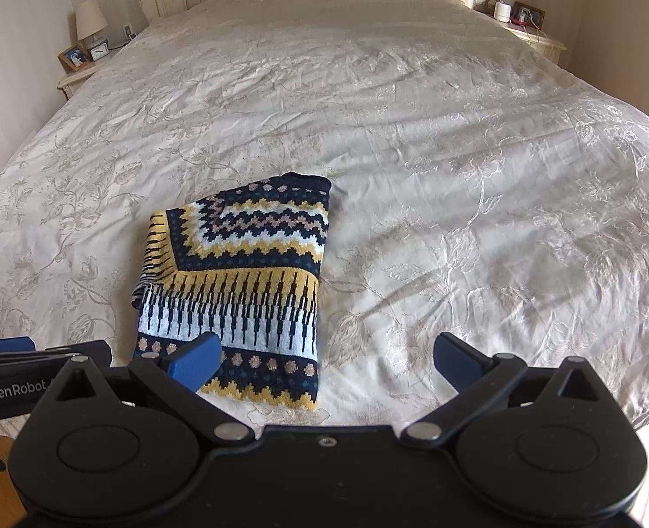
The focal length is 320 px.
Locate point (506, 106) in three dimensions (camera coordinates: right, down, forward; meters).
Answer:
(0.395, -0.341, 0.569)

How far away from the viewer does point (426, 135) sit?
0.489 m

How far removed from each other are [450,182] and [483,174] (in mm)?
56

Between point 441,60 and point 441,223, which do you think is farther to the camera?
point 441,60

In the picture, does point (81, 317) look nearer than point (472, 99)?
Yes

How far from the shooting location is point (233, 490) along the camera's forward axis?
0.138 feet

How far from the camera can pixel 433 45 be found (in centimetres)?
79.9

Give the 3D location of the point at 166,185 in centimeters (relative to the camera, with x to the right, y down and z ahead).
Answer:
(-25.0, -12.2, 46.5)

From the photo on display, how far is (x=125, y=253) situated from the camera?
39.4 centimetres

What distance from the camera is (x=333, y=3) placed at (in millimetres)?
1053

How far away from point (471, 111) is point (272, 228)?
0.487 metres

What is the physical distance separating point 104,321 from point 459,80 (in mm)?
838

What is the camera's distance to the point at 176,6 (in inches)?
49.52

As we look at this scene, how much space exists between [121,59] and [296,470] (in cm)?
151.5

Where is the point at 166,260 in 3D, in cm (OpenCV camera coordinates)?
(-18.4, -0.4, 35.0)

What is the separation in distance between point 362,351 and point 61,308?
408mm

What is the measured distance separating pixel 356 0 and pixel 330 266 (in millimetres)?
1330

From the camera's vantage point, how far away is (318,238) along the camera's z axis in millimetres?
360

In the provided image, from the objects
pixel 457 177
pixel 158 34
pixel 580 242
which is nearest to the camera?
pixel 580 242

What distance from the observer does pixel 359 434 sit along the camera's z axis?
57mm

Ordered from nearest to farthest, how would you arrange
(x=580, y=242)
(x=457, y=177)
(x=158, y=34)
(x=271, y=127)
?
(x=580, y=242) < (x=457, y=177) < (x=271, y=127) < (x=158, y=34)

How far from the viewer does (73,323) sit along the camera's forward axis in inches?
13.10

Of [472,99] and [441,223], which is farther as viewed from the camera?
[472,99]
